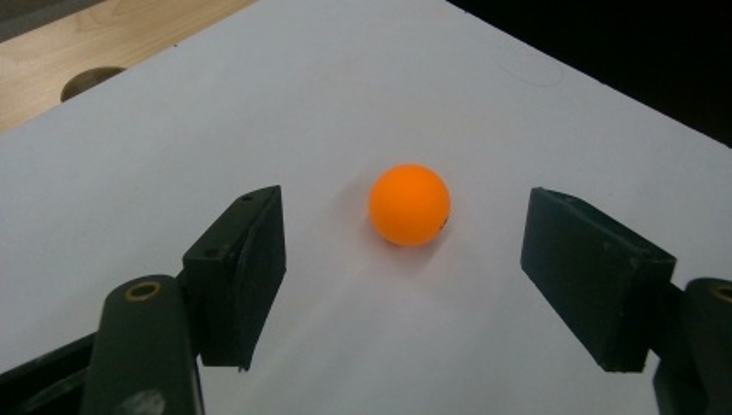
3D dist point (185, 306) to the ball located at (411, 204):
121 mm
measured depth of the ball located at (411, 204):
173 mm
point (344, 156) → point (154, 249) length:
110 mm
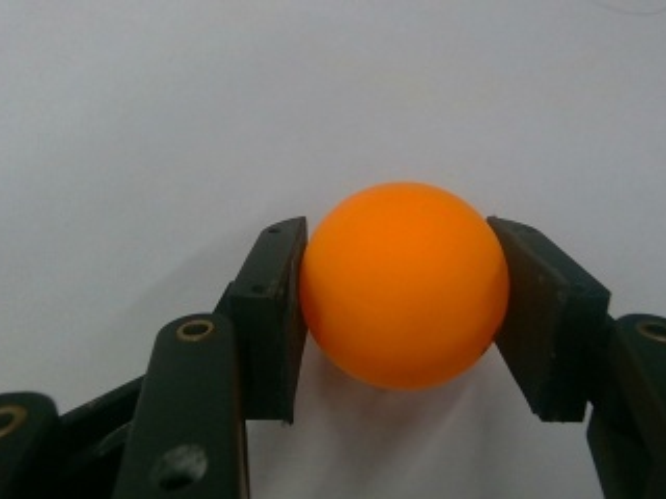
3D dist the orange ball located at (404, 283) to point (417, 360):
13 mm
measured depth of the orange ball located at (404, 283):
69 mm
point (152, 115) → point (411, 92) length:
83 mm
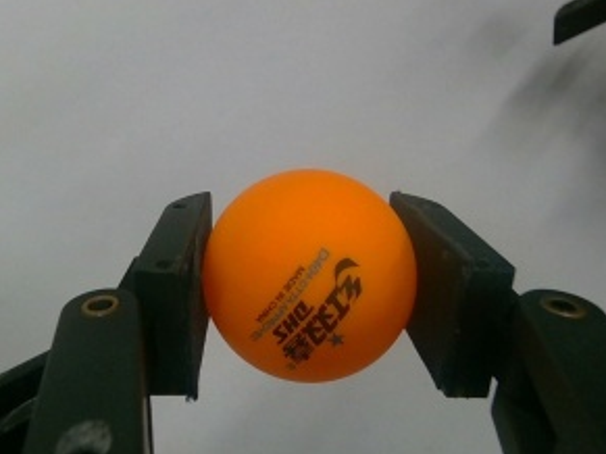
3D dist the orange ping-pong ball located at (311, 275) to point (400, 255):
19 mm
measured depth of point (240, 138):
262 mm
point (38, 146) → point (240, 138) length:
110 mm
